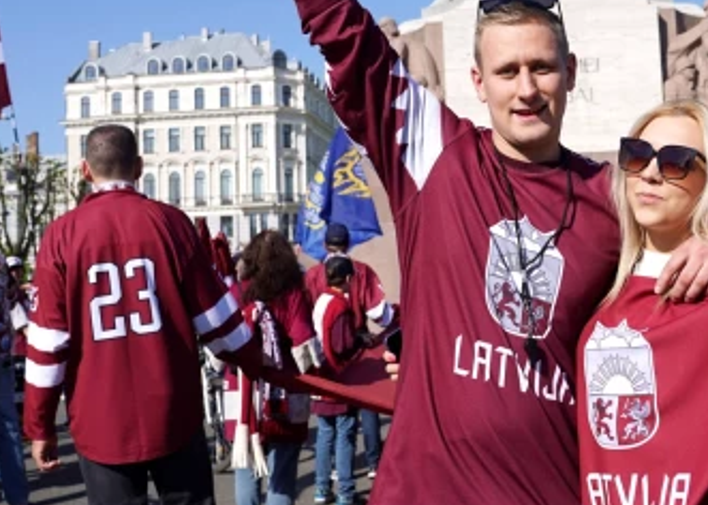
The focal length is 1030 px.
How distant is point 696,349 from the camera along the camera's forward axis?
1.87 m

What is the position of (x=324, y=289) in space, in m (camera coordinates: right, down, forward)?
(-0.20, 0.26, 7.29)

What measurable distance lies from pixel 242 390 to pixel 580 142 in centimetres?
938

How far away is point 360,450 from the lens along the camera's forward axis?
398 inches

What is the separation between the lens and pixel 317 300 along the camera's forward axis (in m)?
6.89

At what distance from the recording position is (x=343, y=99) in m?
2.20

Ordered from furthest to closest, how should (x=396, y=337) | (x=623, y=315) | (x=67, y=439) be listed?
(x=67, y=439), (x=396, y=337), (x=623, y=315)

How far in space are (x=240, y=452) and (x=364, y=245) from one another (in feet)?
24.2

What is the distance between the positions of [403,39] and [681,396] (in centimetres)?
1398

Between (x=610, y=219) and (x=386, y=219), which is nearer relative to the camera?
(x=610, y=219)

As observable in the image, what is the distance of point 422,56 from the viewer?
48.5 ft

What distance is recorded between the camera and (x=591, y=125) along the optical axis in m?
14.0

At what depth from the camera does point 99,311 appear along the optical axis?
4.16 meters

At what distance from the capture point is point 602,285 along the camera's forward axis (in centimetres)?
208

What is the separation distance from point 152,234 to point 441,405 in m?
2.43

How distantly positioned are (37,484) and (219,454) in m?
1.53

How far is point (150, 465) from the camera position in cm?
420

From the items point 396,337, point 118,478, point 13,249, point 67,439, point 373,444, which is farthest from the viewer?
point 13,249

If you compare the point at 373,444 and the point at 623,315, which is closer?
the point at 623,315

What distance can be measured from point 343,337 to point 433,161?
4.64 meters

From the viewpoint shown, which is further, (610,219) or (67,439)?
(67,439)

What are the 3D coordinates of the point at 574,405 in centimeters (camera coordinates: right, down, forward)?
(44, 30, 202)

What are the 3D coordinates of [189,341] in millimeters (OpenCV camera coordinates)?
(-654, 353, 4251)
